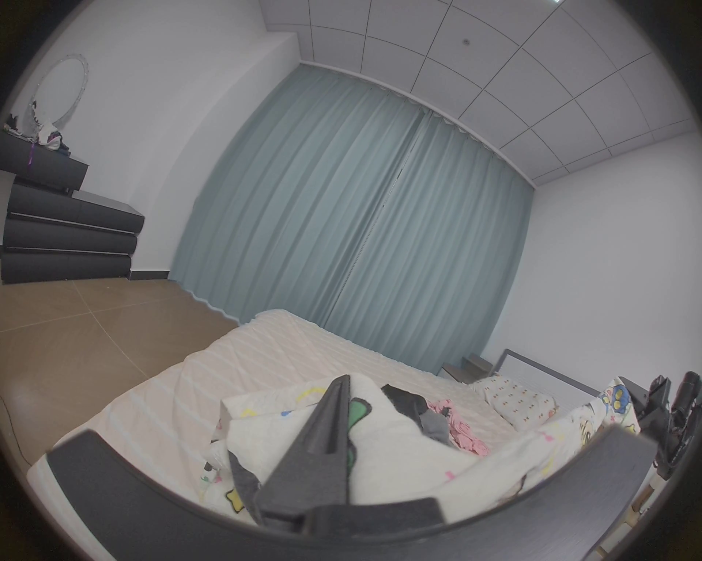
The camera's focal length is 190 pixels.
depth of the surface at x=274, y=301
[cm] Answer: 156.0 centimeters
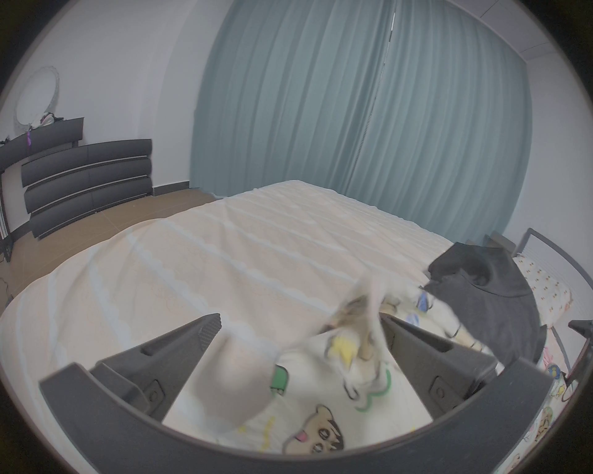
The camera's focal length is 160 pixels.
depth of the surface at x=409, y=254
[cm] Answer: 36.9 centimeters
